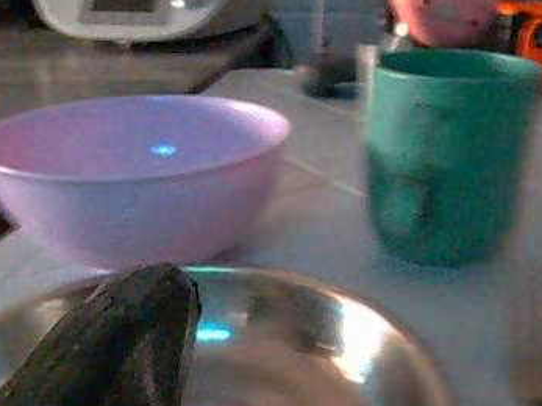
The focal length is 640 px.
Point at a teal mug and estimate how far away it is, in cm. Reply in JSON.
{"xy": [450, 111], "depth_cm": 25.7}
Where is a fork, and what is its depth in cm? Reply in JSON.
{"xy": [538, 333], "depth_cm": 25.6}
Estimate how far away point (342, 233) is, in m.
0.35
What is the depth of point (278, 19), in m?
1.06
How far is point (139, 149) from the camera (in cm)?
35.1
